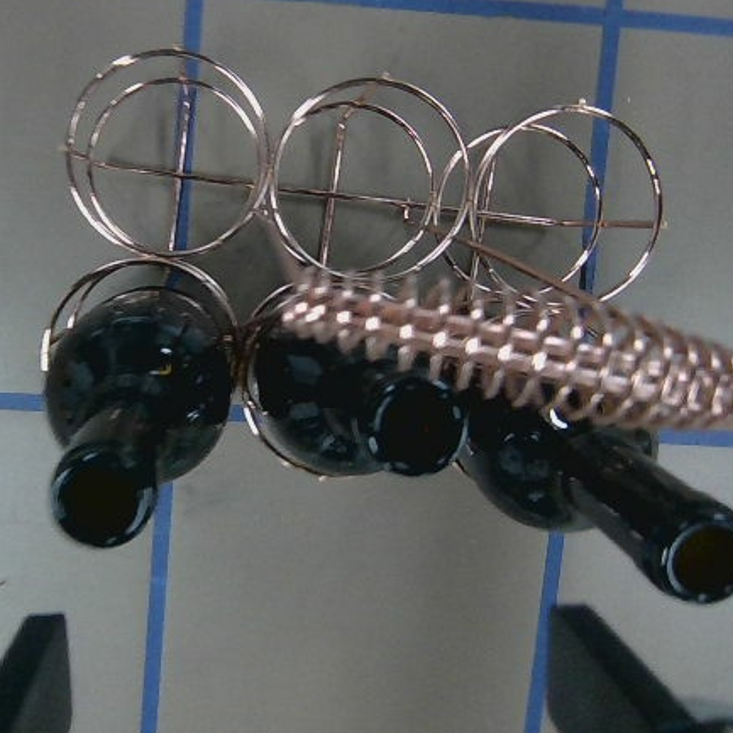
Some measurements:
**Question:** What direction, left or right, puts the gripper in line with the bottle at (141, 371)?
Options: right | left
**Answer:** left

**Question:** How far from the camera would you say the bottle at (141, 371) is?
Options: 10.8 inches | 21.1 inches | 5.5 inches | 2.8 inches
**Answer:** 10.8 inches

**Question:** As seen by the hand camera, should the hand move up or down to line up on the bottle at (141, 371)?
Options: up | down
**Answer:** up

